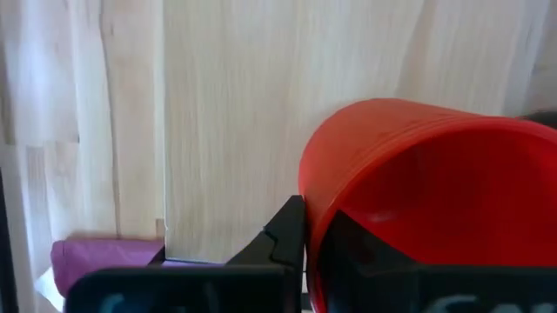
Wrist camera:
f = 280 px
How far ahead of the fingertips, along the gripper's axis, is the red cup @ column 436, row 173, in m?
0.034
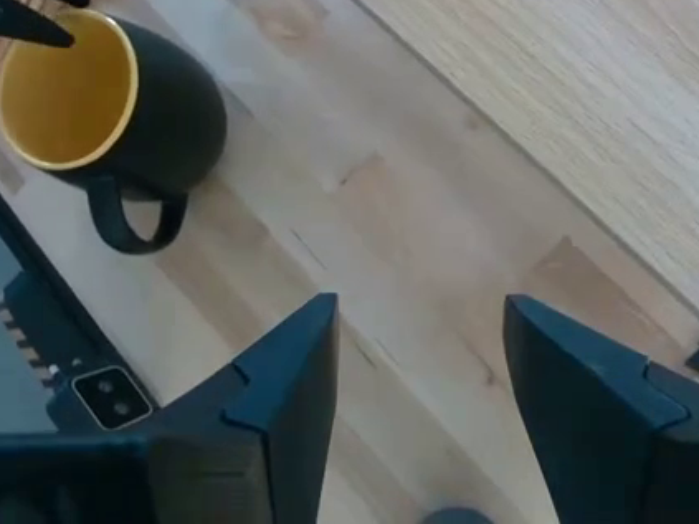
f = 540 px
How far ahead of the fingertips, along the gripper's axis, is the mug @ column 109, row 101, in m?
0.228
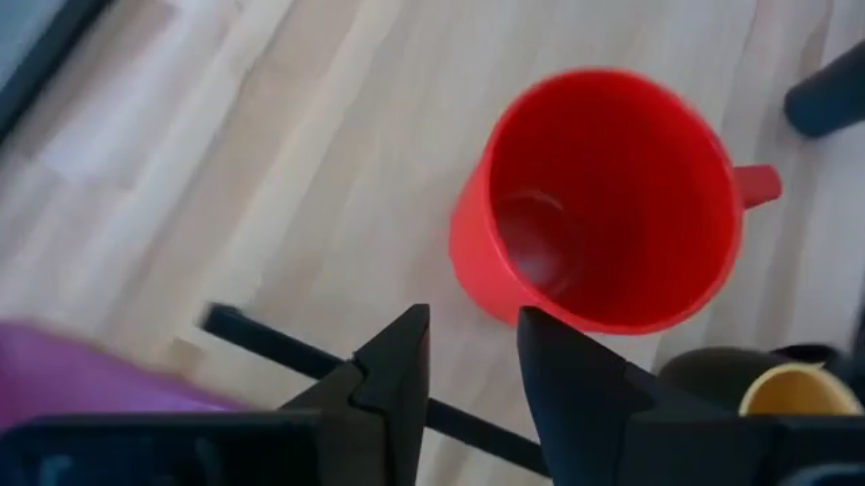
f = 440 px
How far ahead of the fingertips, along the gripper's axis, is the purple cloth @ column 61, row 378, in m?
0.157
